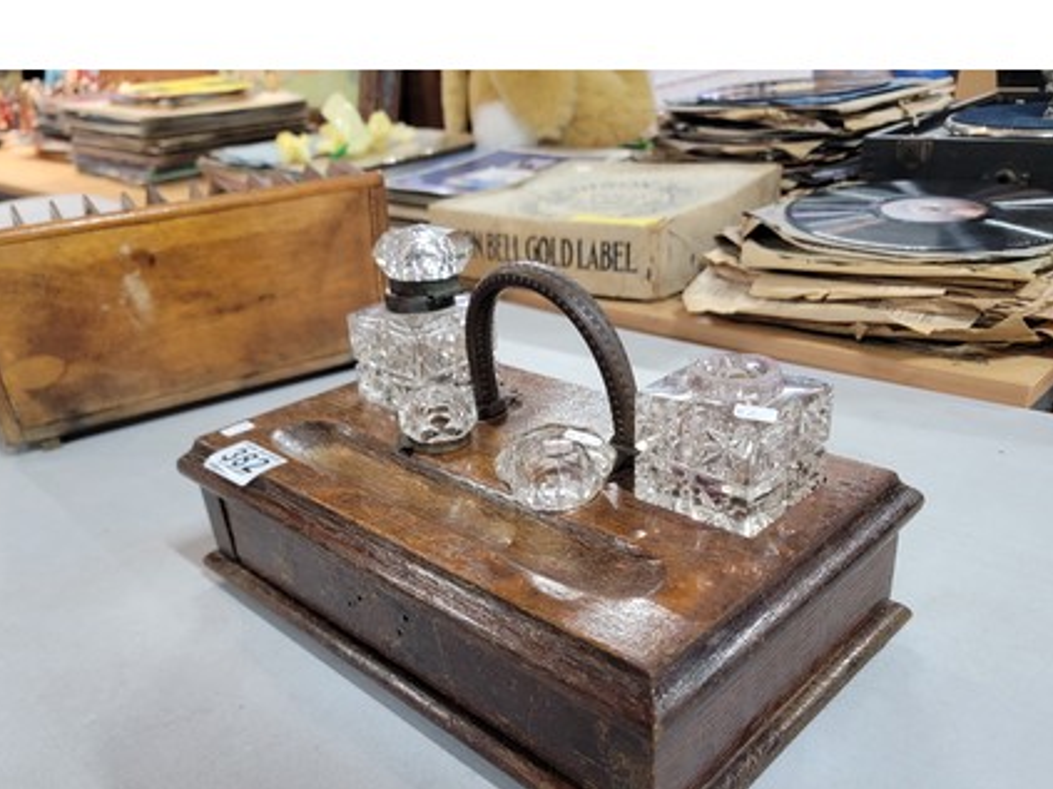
Prompt: Calculate the distance from the cardboard box at (613,220) to the yellow plush teddy bear at (548,105).
Options: 0.284 m | 0.658 m | 0.432 m
Response: 0.432 m

Prompt: Report the longest visible dimension of the cardboard box at (613,220).
Options: 0.457 m | 0.297 m
Response: 0.297 m

Prompt: please estimate depth for the yellow plush teddy bear
Options: 3.101 m | 1.537 m
Response: 1.537 m

